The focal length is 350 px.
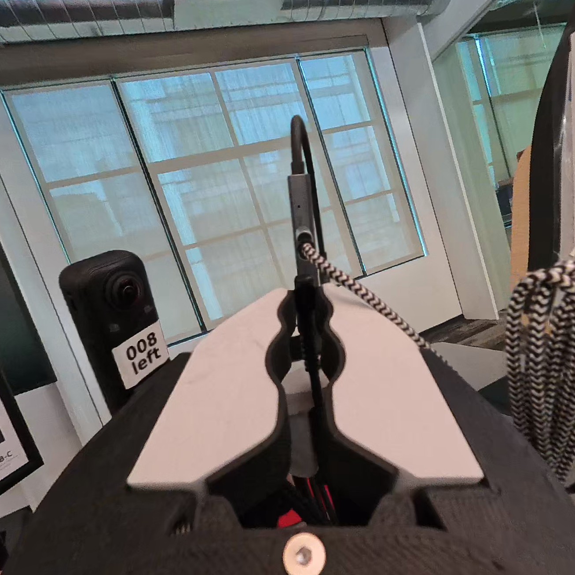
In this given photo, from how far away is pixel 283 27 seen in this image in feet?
10.346

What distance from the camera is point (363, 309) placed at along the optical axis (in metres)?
0.110

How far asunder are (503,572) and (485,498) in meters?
0.014

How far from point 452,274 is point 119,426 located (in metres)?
3.865

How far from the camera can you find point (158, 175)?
293.7cm

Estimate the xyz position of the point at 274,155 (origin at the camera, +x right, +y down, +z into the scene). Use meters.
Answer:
(-0.099, -1.131, 3.217)

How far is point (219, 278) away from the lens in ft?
9.859

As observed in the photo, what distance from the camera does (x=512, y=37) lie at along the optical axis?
402.2 centimetres

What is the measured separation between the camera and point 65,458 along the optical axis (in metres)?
2.324

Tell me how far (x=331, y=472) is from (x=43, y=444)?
112.64 inches

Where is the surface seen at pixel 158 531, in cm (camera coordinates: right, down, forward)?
(-2.0, 3.9, 5.5)

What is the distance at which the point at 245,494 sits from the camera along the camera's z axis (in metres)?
0.069

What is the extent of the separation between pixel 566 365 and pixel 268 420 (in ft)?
0.292

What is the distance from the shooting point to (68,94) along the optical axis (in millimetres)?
2795

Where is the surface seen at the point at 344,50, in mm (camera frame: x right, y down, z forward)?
(549, -2168, 3421)

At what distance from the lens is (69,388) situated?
2446 mm
